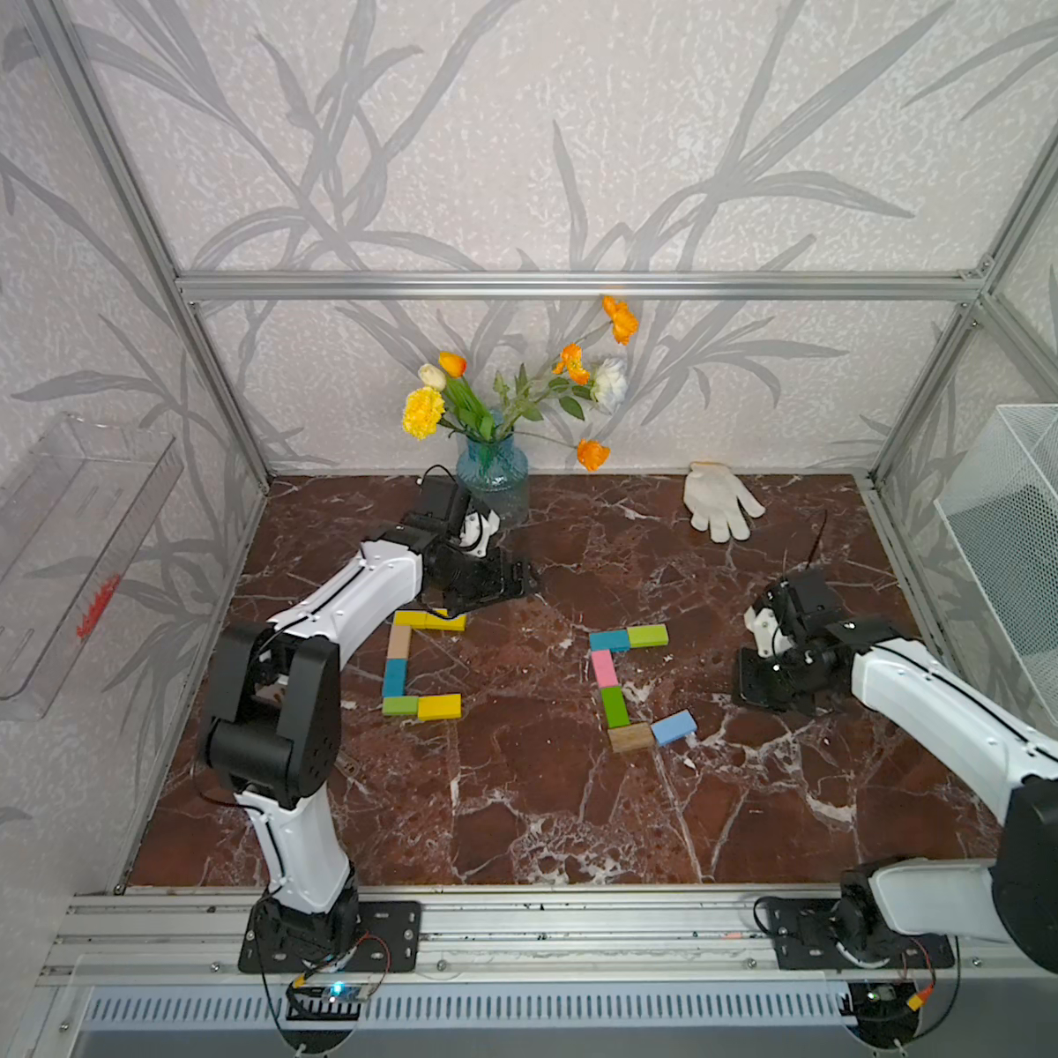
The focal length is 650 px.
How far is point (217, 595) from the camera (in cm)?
111.8
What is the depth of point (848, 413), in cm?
117.9
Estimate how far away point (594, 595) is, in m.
1.063
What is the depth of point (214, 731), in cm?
50.7
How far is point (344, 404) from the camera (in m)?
1.154
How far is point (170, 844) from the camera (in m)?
0.837
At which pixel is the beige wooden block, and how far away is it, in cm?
(398, 649), 99.2 cm
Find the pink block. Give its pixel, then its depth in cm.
(606, 672), 96.3 cm
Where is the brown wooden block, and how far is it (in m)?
(633, 737), 0.895 m
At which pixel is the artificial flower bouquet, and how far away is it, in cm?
(448, 401), 102.1 cm
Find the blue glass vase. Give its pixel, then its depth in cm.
(491, 476), 106.7 cm
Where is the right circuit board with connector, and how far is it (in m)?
(887, 1009), 0.736 m
